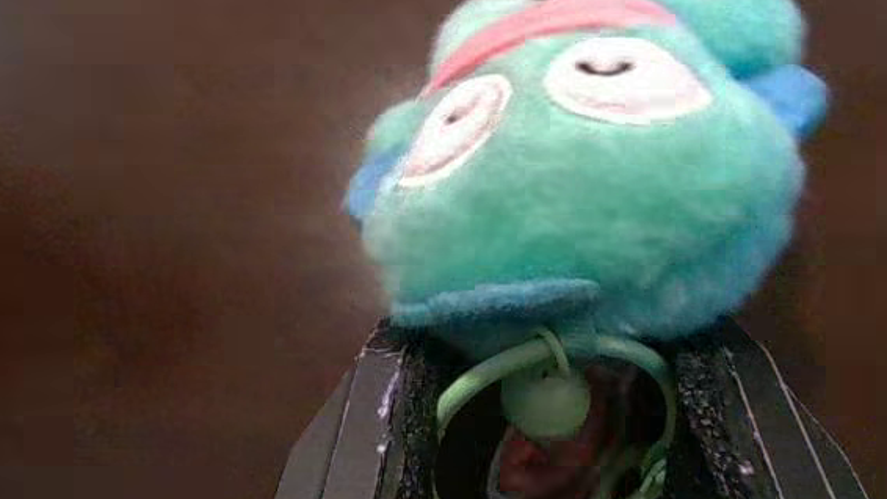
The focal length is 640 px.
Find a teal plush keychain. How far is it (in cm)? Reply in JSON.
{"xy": [580, 193], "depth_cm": 7.8}
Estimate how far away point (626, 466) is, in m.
0.096
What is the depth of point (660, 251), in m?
0.079
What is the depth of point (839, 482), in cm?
6.6
